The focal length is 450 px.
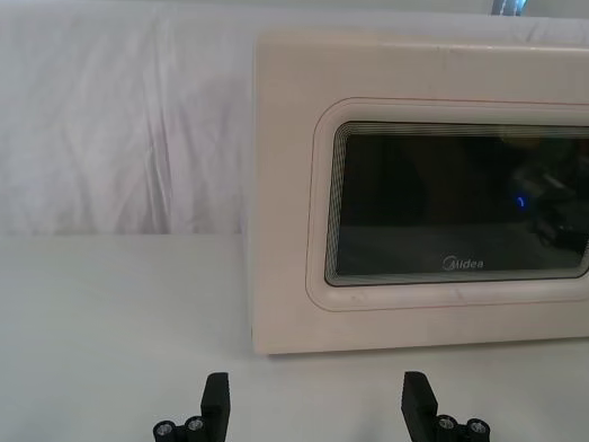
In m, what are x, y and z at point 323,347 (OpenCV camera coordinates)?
(0.024, 0.104, 0.361)

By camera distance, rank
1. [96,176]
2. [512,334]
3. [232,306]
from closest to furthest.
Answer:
[512,334] → [232,306] → [96,176]

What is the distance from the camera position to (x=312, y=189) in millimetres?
306

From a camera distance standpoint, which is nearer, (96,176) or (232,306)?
(232,306)

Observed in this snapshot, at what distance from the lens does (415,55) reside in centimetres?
28.4

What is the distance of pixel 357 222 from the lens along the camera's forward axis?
0.328 m

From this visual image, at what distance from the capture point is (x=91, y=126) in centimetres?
62.9

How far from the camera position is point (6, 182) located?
639 mm

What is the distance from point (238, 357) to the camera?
381mm

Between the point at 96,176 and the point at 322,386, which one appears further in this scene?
the point at 96,176

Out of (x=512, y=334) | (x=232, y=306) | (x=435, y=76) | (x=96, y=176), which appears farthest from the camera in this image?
(x=96, y=176)

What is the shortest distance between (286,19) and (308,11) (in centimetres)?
3.3

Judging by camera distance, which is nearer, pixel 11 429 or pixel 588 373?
pixel 11 429

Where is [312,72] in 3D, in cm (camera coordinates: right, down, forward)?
(1.1, -9.1, 27.8)

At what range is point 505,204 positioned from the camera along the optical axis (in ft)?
1.127

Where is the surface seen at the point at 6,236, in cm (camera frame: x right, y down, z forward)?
(-40.7, 2.2, 62.0)

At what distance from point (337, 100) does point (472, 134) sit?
103 millimetres

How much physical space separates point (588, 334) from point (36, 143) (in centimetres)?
70.3

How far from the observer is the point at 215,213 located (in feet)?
2.255

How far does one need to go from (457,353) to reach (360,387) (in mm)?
99

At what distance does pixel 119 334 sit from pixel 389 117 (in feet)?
1.003

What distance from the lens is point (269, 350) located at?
35.4cm

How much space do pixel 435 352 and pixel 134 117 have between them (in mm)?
499
